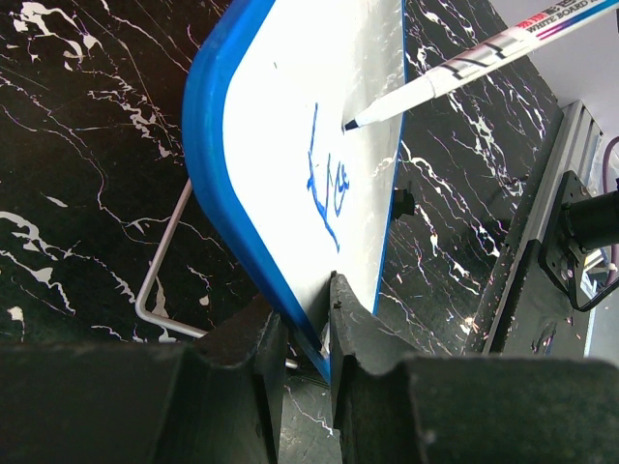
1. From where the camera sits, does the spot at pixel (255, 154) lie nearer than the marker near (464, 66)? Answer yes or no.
Yes.
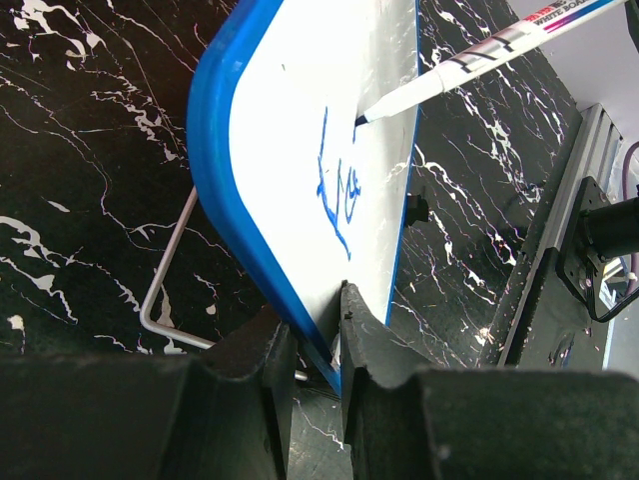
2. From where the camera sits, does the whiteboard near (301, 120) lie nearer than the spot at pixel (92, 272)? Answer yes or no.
Yes.
